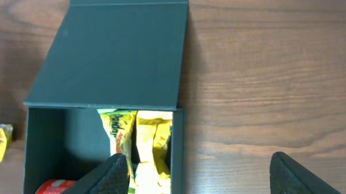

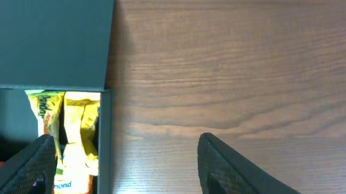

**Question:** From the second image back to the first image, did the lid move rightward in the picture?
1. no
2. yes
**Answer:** 2. yes

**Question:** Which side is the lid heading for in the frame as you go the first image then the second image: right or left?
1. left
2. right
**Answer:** 1. left

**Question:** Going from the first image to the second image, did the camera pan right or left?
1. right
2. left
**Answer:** 1. right

